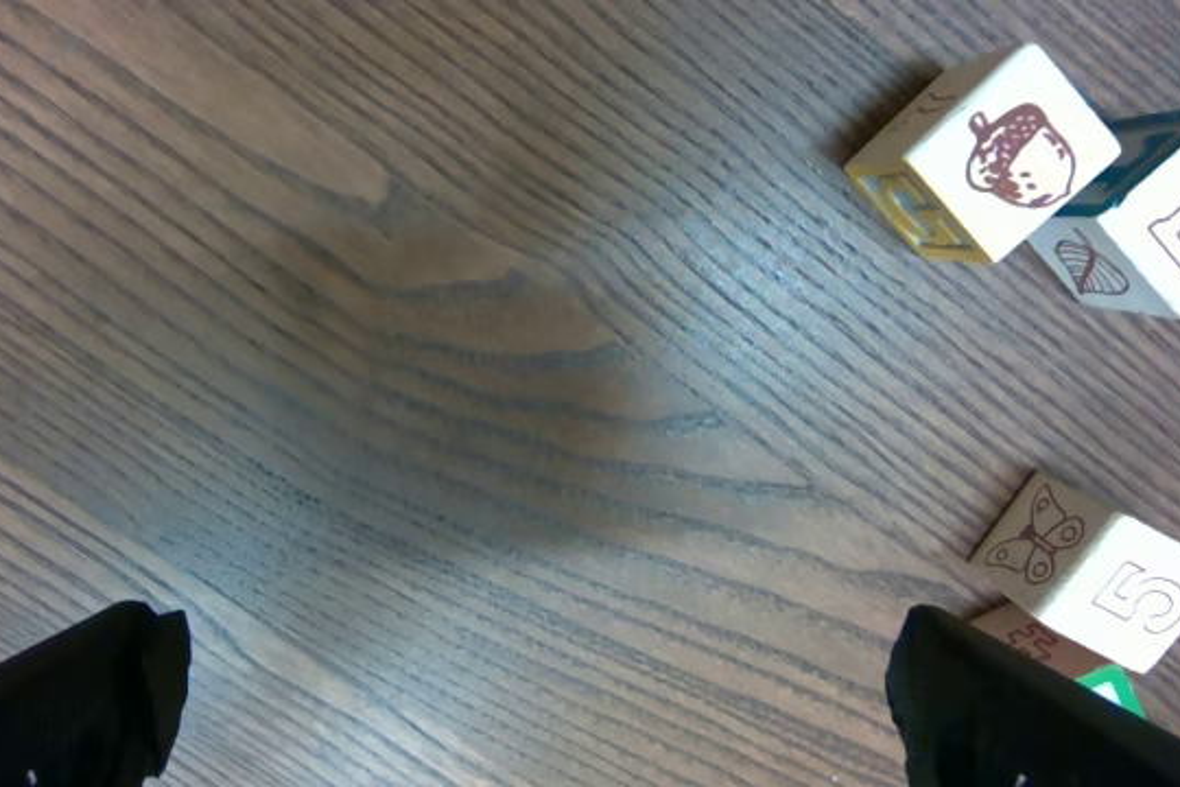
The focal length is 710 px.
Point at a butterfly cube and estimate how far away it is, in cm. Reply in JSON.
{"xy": [1091, 573], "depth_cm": 15.9}
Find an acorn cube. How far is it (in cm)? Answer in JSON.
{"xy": [993, 160], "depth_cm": 13.8}
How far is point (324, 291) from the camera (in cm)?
17.8
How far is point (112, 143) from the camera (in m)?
0.171
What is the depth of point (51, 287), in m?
0.180
